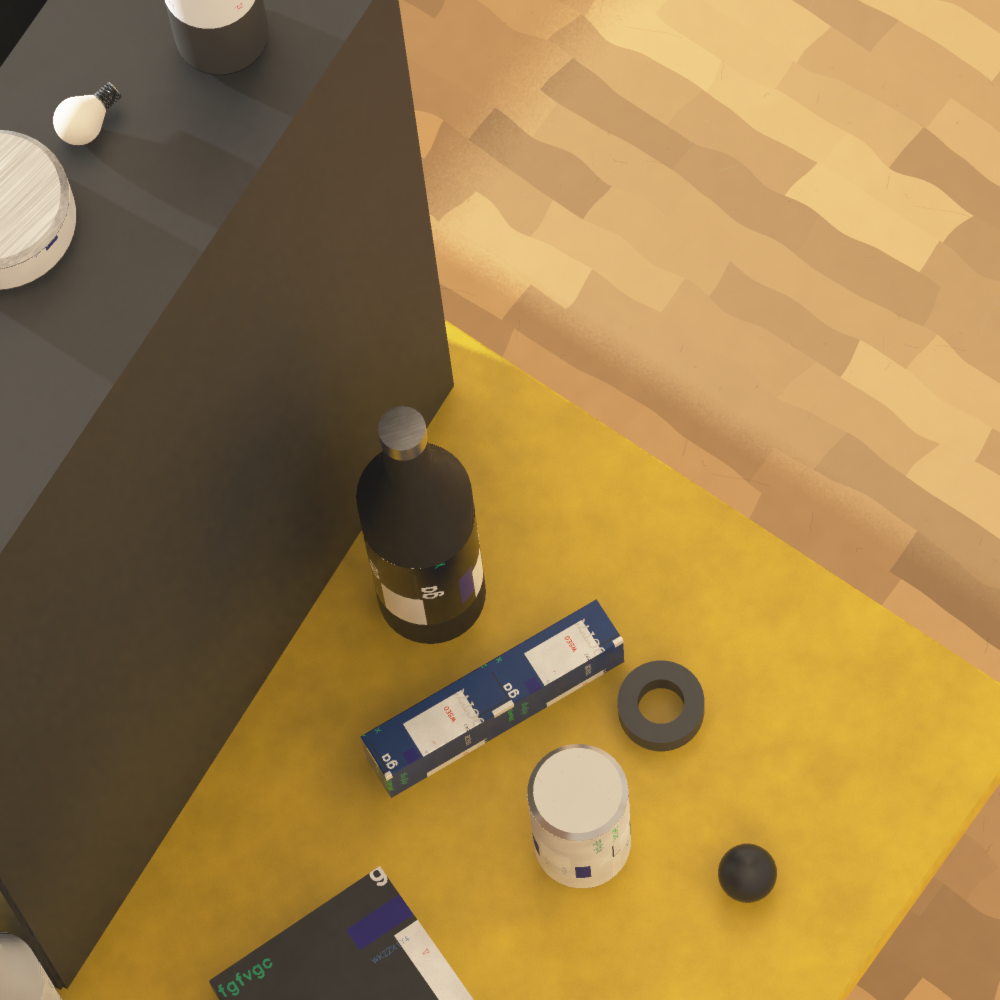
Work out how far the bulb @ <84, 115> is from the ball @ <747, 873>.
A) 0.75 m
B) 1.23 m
A
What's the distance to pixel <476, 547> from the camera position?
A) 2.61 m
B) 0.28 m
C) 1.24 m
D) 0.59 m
A
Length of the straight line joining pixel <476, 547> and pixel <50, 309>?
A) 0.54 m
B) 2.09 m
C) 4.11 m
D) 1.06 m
A
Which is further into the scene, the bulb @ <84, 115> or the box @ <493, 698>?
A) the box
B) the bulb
A
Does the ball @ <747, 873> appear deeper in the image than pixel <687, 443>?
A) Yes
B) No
B
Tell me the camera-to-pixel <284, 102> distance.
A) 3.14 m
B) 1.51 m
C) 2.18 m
C
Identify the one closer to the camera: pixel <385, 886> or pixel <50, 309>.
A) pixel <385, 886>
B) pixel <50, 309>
B
